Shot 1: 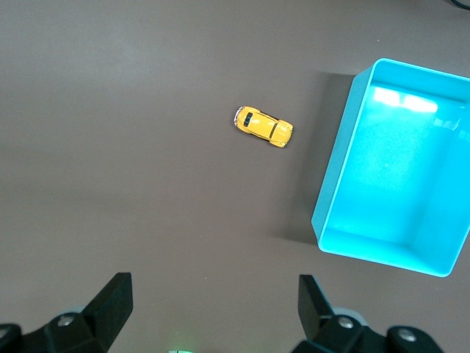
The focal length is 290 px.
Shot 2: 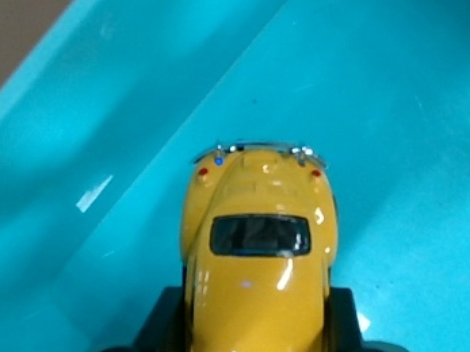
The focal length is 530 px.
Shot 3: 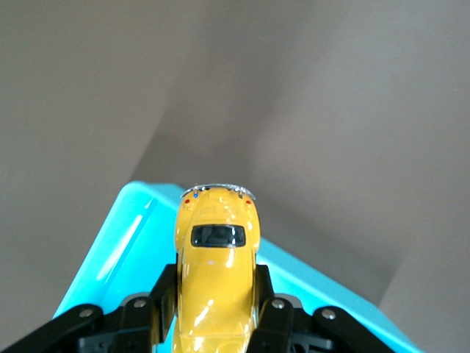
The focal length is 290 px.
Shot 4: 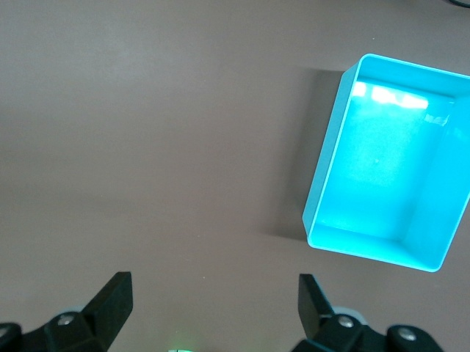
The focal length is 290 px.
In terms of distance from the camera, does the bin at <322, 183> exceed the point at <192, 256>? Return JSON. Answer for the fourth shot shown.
{"result": false}

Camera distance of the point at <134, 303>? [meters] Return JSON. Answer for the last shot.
{"result_m": 0.63}

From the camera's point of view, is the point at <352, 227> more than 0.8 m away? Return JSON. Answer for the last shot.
{"result": false}

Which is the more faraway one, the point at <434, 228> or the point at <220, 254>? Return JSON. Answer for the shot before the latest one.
{"result": "point at <434, 228>"}

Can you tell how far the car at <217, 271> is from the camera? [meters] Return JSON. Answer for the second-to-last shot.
{"result_m": 0.14}

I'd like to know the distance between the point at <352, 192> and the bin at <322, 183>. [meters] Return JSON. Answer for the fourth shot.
{"result_m": 0.16}

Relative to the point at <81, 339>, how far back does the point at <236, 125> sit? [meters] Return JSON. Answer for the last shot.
{"result_m": 0.45}

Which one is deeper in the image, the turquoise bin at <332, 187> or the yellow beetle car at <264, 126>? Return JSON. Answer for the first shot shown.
{"result": "yellow beetle car"}

